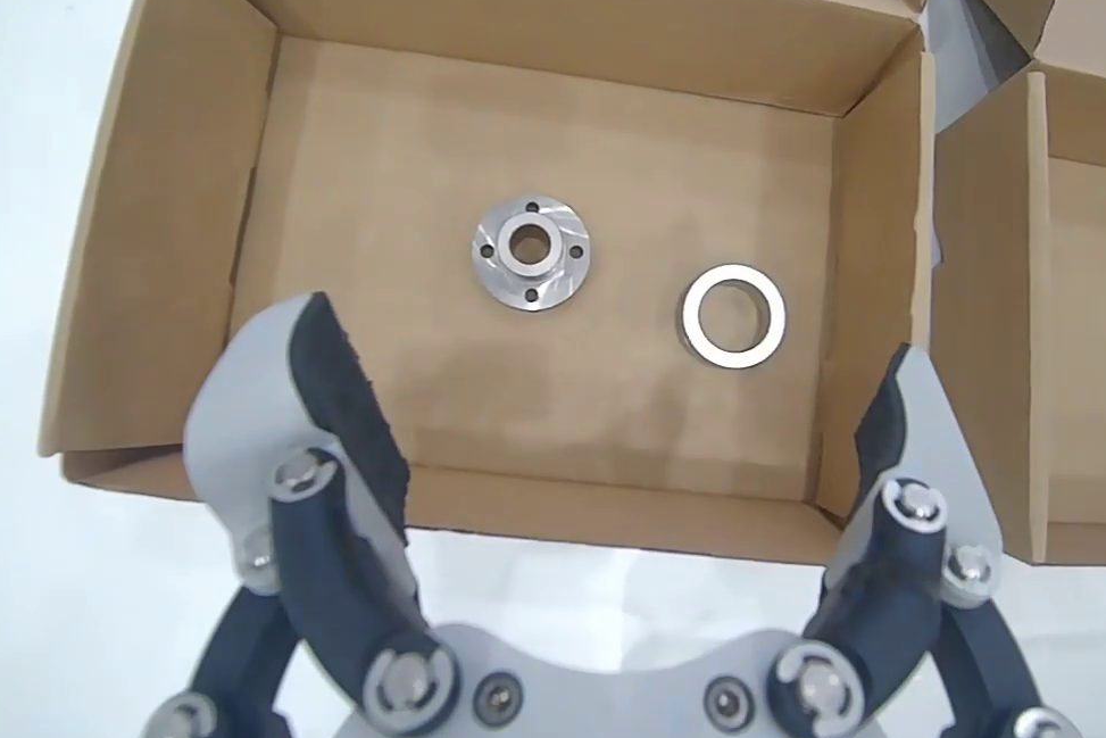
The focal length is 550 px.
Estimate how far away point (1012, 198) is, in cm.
23.4
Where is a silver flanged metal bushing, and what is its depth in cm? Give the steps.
Position in the image: (532, 245)
Edges: (476, 274), (588, 233)
Span in the image = √((588 − 476)² + (274 − 233)²) = 119 px
Real span ≈ 5.7 cm
Depth = focal length × real span ÷ span in the image = 550 × 5.7 ÷ 119 = 26.3 cm
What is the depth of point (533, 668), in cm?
6.1
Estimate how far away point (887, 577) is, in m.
0.075
